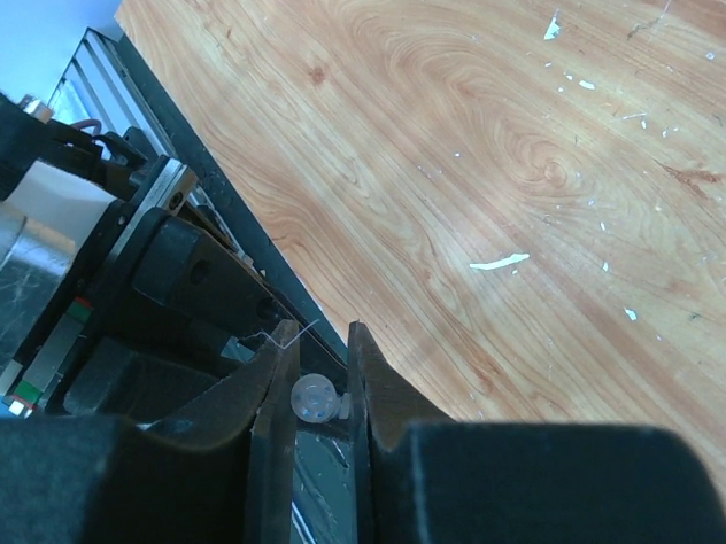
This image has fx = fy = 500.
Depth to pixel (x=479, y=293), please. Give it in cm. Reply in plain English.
In camera coordinates, pixel (x=479, y=293) has a depth of 28.8 cm.

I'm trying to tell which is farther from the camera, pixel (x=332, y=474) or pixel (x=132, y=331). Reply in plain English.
Out of pixel (x=332, y=474) and pixel (x=132, y=331), the one further from the camera is pixel (x=332, y=474).

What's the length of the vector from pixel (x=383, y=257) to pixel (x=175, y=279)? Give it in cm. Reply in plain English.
Taking depth into account, pixel (x=383, y=257) and pixel (x=175, y=279) are 20.9 cm apart.

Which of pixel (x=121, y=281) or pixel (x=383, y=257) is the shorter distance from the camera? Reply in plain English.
Weighing pixel (x=121, y=281) against pixel (x=383, y=257) for camera distance, the nearer is pixel (x=121, y=281).

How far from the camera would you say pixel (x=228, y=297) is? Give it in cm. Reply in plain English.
Judging by eye, pixel (x=228, y=297) is 14.5 cm from the camera.

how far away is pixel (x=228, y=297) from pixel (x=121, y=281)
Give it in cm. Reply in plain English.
Taking depth into account, pixel (x=121, y=281) and pixel (x=228, y=297) are 3.0 cm apart.

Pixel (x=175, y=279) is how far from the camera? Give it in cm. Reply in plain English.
Relative to the camera, pixel (x=175, y=279) sits at a depth of 12.7 cm.

